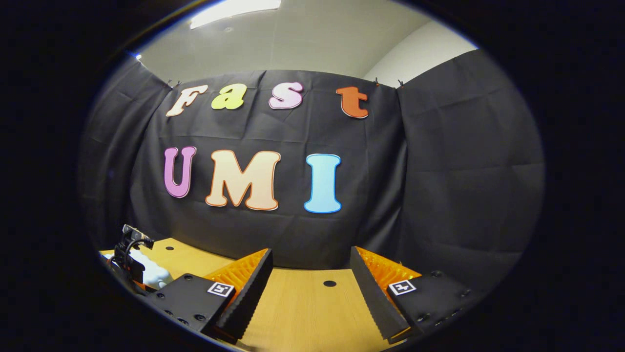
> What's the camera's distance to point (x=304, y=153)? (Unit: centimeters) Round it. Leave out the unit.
73
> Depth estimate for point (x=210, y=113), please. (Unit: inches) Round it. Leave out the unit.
27
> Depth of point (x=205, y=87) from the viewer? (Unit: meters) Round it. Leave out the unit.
0.71
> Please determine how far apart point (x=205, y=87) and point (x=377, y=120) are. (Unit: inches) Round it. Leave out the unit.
47
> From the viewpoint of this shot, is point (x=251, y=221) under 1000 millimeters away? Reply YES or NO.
YES
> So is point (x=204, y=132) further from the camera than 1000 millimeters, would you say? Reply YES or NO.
NO
